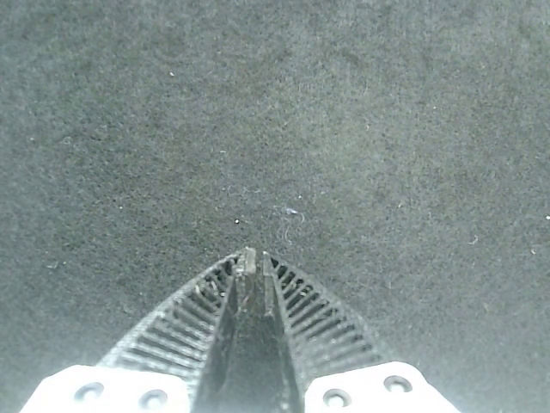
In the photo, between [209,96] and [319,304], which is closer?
[319,304]

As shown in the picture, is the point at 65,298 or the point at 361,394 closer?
the point at 361,394

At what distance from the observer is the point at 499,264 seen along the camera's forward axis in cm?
13.6

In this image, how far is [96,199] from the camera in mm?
150

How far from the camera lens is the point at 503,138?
142 mm

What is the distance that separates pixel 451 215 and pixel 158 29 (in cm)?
13.4

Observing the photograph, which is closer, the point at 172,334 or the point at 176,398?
the point at 176,398

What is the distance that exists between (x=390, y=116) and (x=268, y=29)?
0.06 meters

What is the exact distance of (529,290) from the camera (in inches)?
5.29

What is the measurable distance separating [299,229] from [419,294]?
0.156ft

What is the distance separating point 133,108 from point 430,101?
0.11m

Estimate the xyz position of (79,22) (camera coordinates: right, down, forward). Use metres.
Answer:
(-0.079, -0.073, 0.161)

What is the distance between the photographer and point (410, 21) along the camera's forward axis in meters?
0.15

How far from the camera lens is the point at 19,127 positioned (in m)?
0.16

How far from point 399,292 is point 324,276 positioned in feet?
0.09

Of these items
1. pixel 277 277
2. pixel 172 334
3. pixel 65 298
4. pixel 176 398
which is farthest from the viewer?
pixel 65 298

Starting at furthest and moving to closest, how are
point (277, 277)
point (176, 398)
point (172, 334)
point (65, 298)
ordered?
point (65, 298)
point (277, 277)
point (172, 334)
point (176, 398)

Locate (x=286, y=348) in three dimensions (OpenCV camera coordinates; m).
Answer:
(0.004, 0.034, 0.089)

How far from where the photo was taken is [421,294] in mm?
137

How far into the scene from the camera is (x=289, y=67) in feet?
0.50

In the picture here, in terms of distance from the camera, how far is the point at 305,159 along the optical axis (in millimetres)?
147

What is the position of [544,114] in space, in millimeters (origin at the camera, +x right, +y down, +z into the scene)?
(99, -31, 142)

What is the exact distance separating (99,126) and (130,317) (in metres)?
0.07
